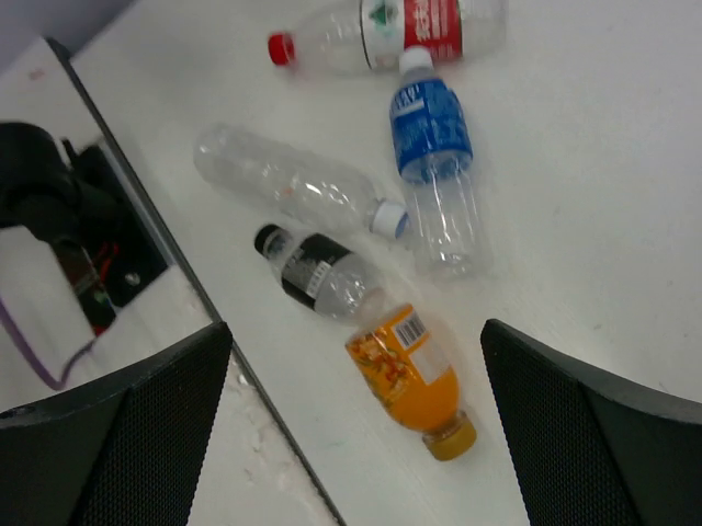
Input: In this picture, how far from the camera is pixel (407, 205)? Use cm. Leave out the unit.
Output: 40.5
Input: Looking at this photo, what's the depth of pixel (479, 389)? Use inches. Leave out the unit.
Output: 14.2
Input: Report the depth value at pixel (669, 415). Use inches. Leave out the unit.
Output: 2.5
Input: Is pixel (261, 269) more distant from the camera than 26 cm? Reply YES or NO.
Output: YES
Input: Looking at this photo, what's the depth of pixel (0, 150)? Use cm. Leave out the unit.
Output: 34.3
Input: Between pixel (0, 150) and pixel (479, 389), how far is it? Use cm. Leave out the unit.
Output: 43.6
